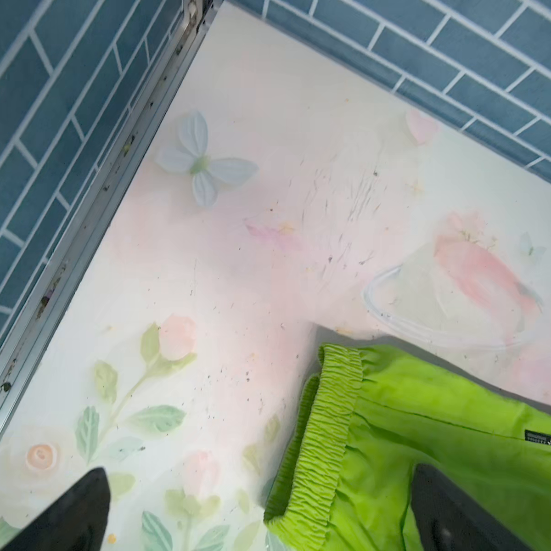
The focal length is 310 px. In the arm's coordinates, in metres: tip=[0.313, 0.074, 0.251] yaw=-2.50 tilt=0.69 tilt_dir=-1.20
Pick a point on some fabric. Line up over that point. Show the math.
Fabric: at (388, 412)
Where the gripper would land: (207, 397)
Offset right in the image ≈ 0.208 m
Offset up in the image ≈ -0.019 m
Image right, in the arm's axes = (cos(yaw), sin(yaw)) = (cos(-2.50), sin(-2.50)) = (-0.801, -0.598)
Image up, in the arm's axes = (-sin(yaw), cos(yaw)) = (0.598, -0.801)
Move = offset right * image right + offset up * image up = 0.208 * (-0.801, -0.598) + (-0.019) * (0.598, -0.801) = (-0.178, -0.109) m
New position = tip + move = (0.313, 0.074) + (-0.178, -0.109) = (0.135, -0.035) m
Distance to move = sqrt((-0.178)^2 + (-0.109)^2) = 0.209 m
Already lined up (within 0.02 m)? 0.209 >= 0.02, so no
